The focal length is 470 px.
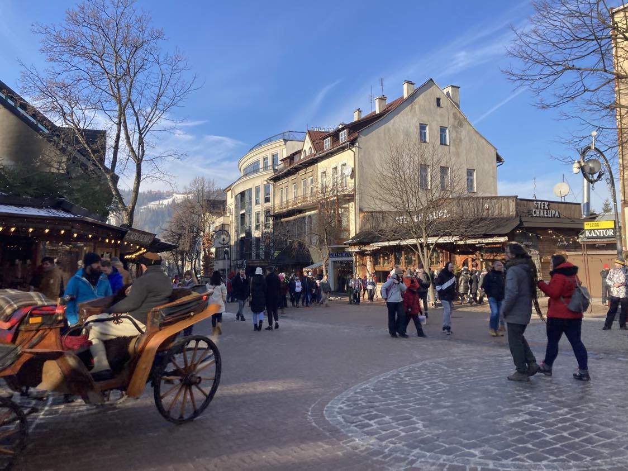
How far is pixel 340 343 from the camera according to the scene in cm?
1104

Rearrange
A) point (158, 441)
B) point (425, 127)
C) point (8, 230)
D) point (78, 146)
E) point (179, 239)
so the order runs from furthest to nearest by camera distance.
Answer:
point (179, 239) → point (425, 127) → point (78, 146) → point (8, 230) → point (158, 441)

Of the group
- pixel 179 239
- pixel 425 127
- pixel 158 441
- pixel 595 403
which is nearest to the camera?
pixel 158 441

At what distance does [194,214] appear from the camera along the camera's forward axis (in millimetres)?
54665

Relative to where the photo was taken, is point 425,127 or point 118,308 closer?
point 118,308

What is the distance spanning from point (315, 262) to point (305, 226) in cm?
328

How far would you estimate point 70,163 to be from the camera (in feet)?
60.2

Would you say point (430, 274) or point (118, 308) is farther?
point (430, 274)

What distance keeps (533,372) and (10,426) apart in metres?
6.26

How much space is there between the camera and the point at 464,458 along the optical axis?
4.12 m

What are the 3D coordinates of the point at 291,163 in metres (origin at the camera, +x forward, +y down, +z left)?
(45.41, -6.91, 2.17)

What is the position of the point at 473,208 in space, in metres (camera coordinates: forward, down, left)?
(24.89, -1.44, -8.38)

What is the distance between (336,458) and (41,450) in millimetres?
2758

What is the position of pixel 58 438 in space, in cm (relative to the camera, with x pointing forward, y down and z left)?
(476, 204, 256)

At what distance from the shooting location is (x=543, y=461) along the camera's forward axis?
157 inches

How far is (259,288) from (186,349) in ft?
26.6

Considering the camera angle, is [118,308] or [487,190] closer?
[118,308]

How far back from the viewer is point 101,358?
4834mm

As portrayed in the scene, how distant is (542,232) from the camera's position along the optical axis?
24.6 m

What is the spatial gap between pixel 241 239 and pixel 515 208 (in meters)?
39.4

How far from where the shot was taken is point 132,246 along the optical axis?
18.7m

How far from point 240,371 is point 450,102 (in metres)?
32.8

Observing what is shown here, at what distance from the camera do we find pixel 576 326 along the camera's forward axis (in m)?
6.58
